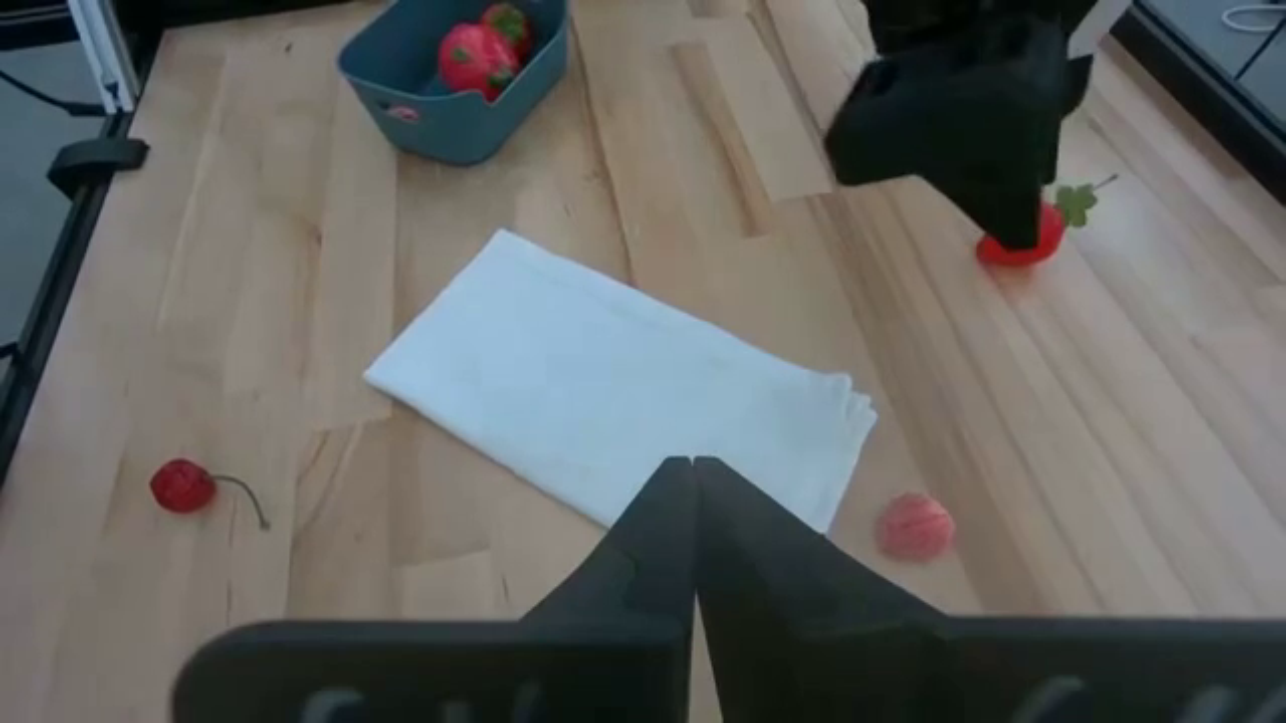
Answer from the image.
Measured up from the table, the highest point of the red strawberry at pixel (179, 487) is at 0.016 m.
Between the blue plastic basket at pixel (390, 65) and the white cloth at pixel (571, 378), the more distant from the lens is the blue plastic basket.
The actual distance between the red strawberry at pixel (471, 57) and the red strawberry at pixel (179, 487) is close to 0.302 m.
